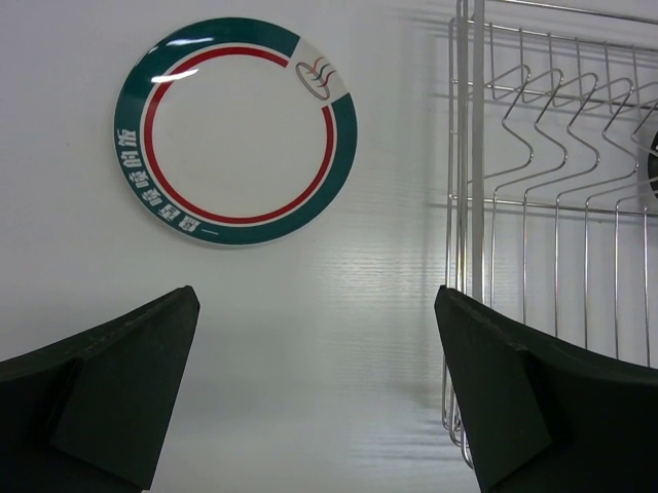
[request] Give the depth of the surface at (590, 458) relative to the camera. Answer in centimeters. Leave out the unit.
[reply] 6
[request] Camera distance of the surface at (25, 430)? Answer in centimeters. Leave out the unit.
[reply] 7
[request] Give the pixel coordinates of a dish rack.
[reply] (475, 205)
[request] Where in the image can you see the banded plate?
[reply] (234, 130)
